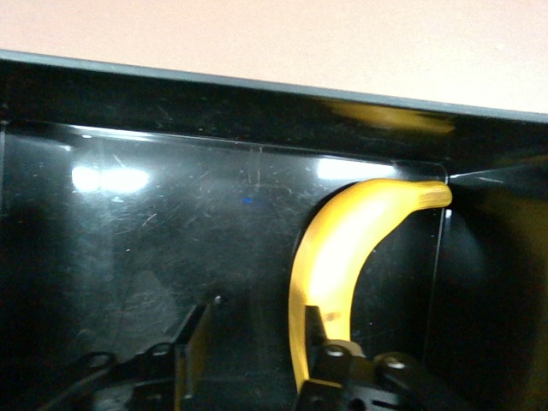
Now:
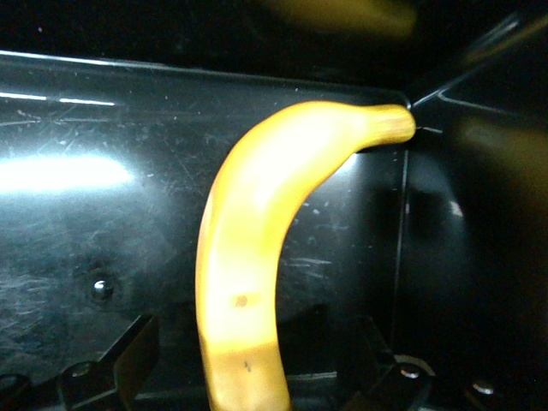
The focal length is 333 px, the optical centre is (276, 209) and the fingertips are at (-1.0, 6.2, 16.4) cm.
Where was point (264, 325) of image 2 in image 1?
[342, 333]
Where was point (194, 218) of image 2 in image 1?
[287, 253]
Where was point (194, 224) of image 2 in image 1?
[287, 257]
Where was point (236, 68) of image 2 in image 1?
[323, 147]
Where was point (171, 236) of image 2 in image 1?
[270, 265]
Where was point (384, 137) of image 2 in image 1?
[429, 204]
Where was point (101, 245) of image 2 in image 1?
[222, 269]
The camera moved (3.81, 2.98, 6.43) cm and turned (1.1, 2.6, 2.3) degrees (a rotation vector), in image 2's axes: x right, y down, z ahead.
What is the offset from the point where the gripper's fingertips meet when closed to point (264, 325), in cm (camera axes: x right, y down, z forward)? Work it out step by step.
Same point in image 1: (342, 333)
Lens distortion: small
Without the rotation = (342, 333) rotated by (-1.1, -2.6, -2.3) degrees = (332, 337)
Shift in x = 332 - 264 = 68 px
Pixels from centre = 332 - 276 = 56 px
Depth = (focal length * move right - pixels from centre * move ahead) / shift = (333 * 3.81 - 56 * 6.43) / 68 = (1268.73 - 360.08) / 68 = 908.65 / 68 = 13.4 cm
Right of the camera = (x - centre x) * depth / focal length = (264 - 276) * 13.4 / 333 = -0.5 cm
Down from the camera = (y - centre y) * depth / focal length = (325 - 209) * 13.4 / 333 = 4.7 cm
From the fingertips = (right, down, depth) - fingertips = (-0.5, 4.7, 13.4) - (-1.0, 6.2, 16.4) = (0.5, -1.5, -3.0) cm
Between the fingers? maybe
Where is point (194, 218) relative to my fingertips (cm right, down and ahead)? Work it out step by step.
Same point in image 1: (287, 253)
Lens distortion: small
Without the rotation = (287, 253) rotated by (-1.1, -2.6, -2.3) degrees = (274, 259)
Shift in x = 274 - 194 = 80 px
Pixels from centre = 274 - 276 = -2 px
Depth = (focal length * move right - pixels from centre * move ahead) / shift = (333 * 3.81 - (-2) * 6.43) / 80 = (1268.73 - (-12.86)) / 80 = 1281.59 / 80 = 16.0 cm
Right of the camera = (x - centre x) * depth / focal length = (194 - 276) * 16.0 / 333 = -3.9 cm
Down from the camera = (y - centre y) * depth / focal length = (218 - 209) * 16.0 / 333 = 0.4 cm
From the fingertips = (right, down, depth) - fingertips = (-3.9, 0.4, 16.0) - (-1.0, 6.2, 16.4) = (-2.9, -5.8, -0.4) cm
Between the fingers? no
